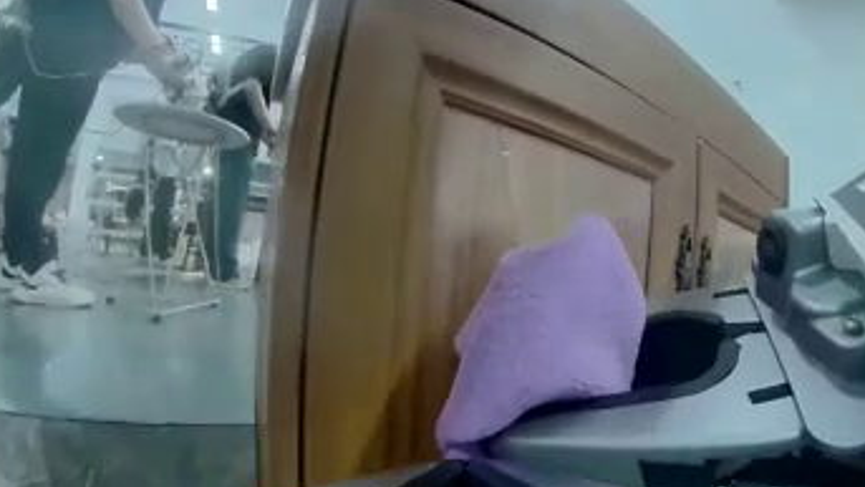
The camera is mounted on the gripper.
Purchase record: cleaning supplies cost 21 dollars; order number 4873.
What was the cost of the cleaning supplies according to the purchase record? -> The cleaning supplies cost 21 dollars.
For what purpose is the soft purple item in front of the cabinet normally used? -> Wiping and cleaning surfaces
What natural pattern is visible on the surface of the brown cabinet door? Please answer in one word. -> Woodgrain
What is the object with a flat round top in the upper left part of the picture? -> It is a small round white table on thin legs.
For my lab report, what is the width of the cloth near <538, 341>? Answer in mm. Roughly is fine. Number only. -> 53
